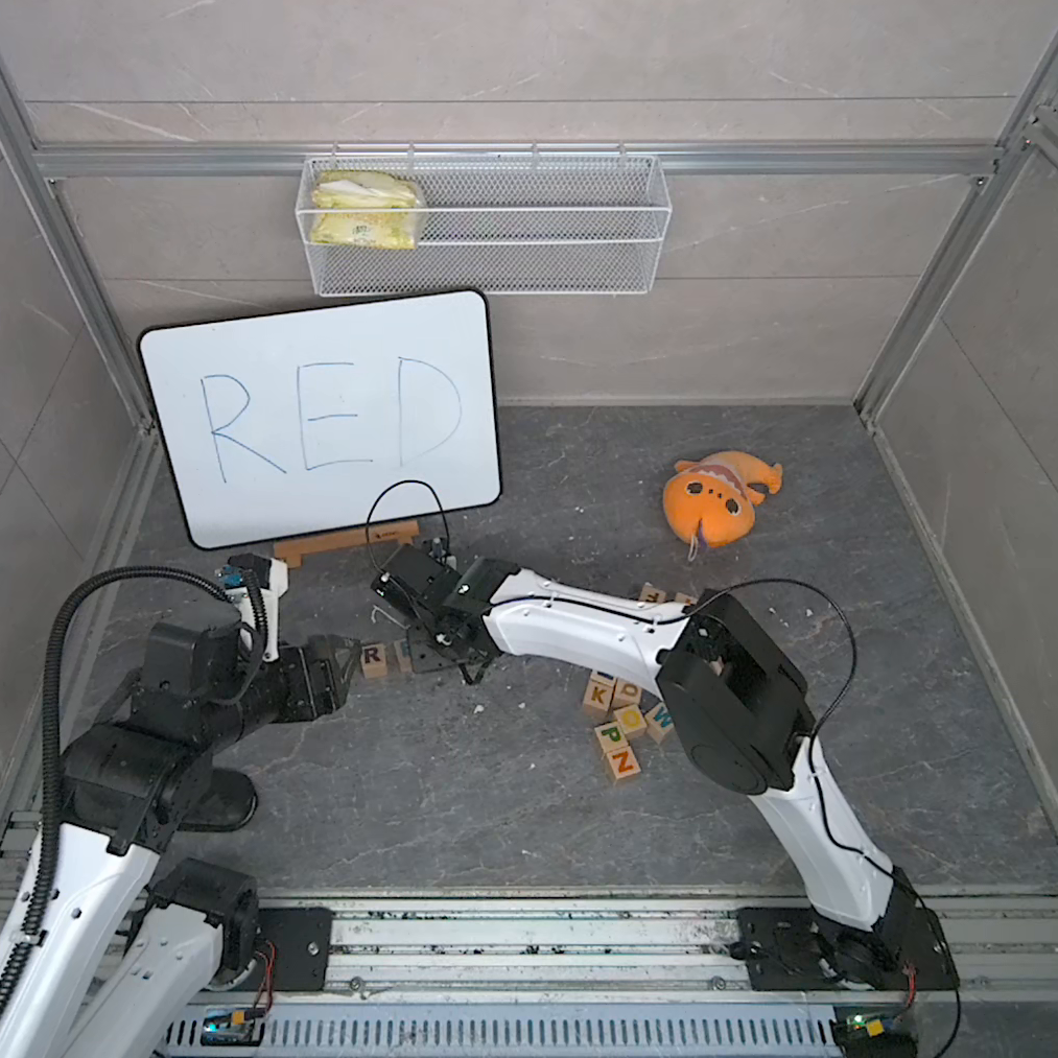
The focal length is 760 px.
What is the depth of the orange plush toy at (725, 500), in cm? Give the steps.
Real size ≈ 13.0 cm
Opposite edges: (718, 454), (732, 545)
Size in the image = √((732 - 718)² + (545 - 454)²) = 92 px
Depth = focal length · real size / size in the image = 760 · 13.0 / 92 = 107.4 cm
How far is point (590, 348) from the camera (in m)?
1.196
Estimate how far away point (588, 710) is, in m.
0.893
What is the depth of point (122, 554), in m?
1.083
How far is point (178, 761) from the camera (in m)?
0.502
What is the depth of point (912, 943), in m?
0.751
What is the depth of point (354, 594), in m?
1.017
